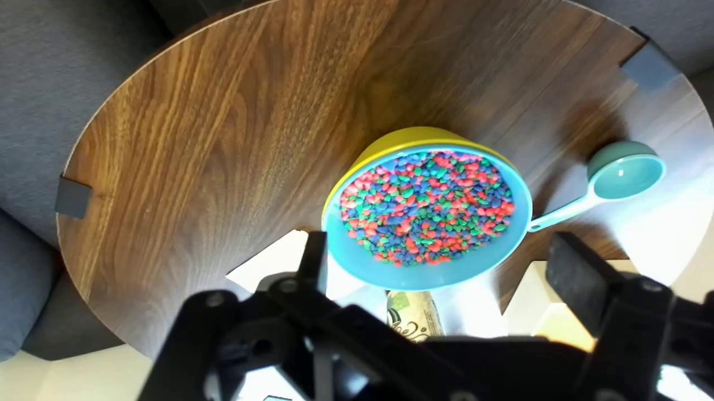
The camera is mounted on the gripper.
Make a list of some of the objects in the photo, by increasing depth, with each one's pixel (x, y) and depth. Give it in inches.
- yellow bowl: [405, 138], 12.2 in
- colorful pebble: [433, 208], 14.6 in
- teal measuring scoop: [622, 170], 15.1 in
- light blue bowl: [359, 263], 15.5 in
- gray sofa: [60, 60], 38.4 in

